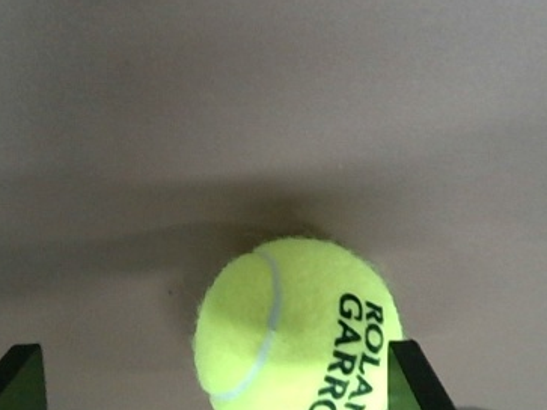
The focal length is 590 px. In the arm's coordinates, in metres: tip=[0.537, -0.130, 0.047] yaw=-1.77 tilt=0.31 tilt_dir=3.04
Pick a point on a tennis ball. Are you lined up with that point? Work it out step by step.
Tennis ball: pixel (297, 327)
Going straight down, the gripper lands at: (217, 323)
Error right in the image ~ 0.023 m
Error up in the image ~ 0.006 m
Image right, in the arm's axes = (cos(yaw), sin(yaw)) = (cos(-1.77), sin(-1.77)) = (-0.198, -0.980)
Image up, in the arm's axes = (-sin(yaw), cos(yaw)) = (0.980, -0.198)
Move = error right * image right + error up * image up = 0.023 * (-0.198, -0.980) + 0.006 * (0.980, -0.198) = (0.001, -0.024) m
New position = tip + move = (0.537, -0.130) + (0.001, -0.024) = (0.538, -0.154) m
Length of the move = sqrt(0.001**2 + (-0.024)**2) = 0.024 m
Lined up (within 0.02 m)? 0.024 >= 0.02, so no
